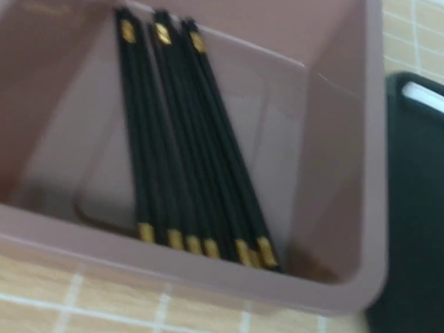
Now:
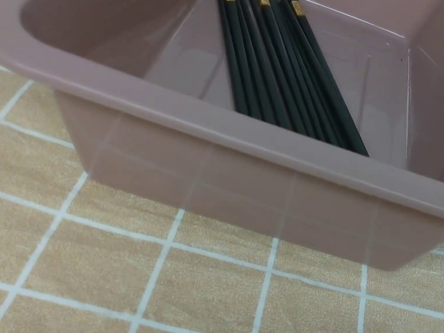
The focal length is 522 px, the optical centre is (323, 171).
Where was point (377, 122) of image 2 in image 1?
[271, 161]
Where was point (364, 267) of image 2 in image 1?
[244, 313]
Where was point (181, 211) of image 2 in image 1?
[76, 276]
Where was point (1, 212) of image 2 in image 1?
out of view
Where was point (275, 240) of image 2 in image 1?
[164, 295]
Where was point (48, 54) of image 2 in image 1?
out of view
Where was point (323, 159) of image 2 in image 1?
[179, 270]
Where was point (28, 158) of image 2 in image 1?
out of view
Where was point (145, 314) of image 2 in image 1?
out of view
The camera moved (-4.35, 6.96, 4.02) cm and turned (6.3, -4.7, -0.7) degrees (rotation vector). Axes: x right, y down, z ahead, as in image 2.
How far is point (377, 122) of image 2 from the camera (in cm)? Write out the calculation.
Match in image 1: (271, 161)
Lens distortion: small
With the camera's turn undone = (271, 161) rotated by (-6.3, 4.7, 0.7) degrees = (314, 218)
Shift in y = 218 − 122 = 96 px
Pixels from centre = 218 − 171 = 47 px
Depth = (focal length × move down − pixels from centre × move ahead) ÷ shift = (522 × 6.96 − 47 × 4.02) ÷ 96 = (3633.12 − 188.94) ÷ 96 = 3444.18 ÷ 96 = 35.9 cm
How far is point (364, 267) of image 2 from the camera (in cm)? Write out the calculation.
Match in image 1: (244, 313)
Lens distortion: small
With the camera's turn undone = (244, 313) rotated by (-6.3, 4.7, 0.7) degrees = (283, 374)
Shift in y = 374 − 267 = 107 px
Pixels from centre = 374 − 171 = 203 px
Depth = (focal length × move down − pixels from centre × move ahead) ÷ shift = (522 × 6.96 − 203 × 4.02) ÷ 107 = (3633.12 − 816.06) ÷ 107 = 2817.06 ÷ 107 = 26.3 cm
